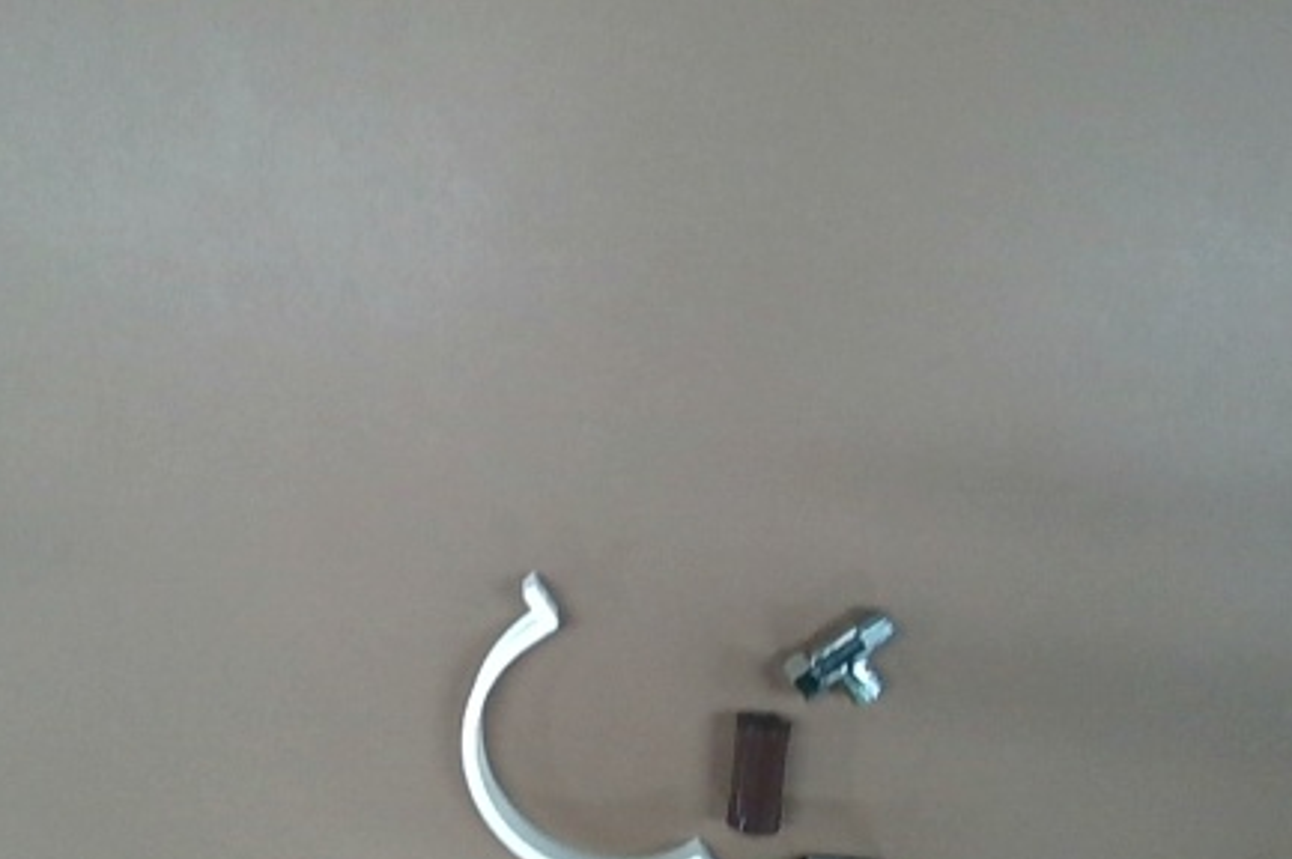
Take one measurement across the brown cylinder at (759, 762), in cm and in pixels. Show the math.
Physical size ≈ 6.4 cm
Edge pixels: (753, 834), (763, 715)
Size in the image = √((763 - 753)² + (834 - 715)²) = 119 px
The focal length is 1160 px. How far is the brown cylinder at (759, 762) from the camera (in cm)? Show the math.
Depth = focal length × physical size / size in the image = 1160 × 6.4 / 119 = 62.4 cm
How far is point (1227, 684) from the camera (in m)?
0.607
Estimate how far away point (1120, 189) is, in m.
0.564
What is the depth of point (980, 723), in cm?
61.9
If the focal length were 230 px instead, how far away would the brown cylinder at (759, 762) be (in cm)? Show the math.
Depth = focal length × physical size / size in the image = 230 × 6.4 / 119 = 12.4 cm
